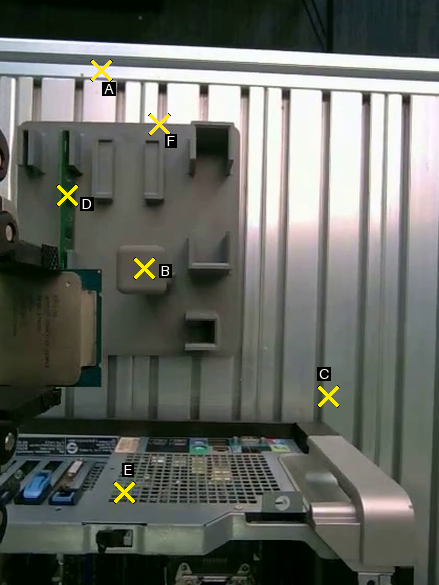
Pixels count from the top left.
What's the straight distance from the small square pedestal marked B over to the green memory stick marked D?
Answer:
About 6.6 in
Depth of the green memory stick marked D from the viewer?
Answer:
About 14.5 in
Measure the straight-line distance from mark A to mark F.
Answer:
About 3.1 in
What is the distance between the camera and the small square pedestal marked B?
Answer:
About 9.9 in
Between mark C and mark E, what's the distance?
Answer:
About 8.7 in
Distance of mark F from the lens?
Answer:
About 15.5 in
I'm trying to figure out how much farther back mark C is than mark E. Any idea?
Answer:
About 5.6 in
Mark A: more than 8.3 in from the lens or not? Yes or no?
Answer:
Yes
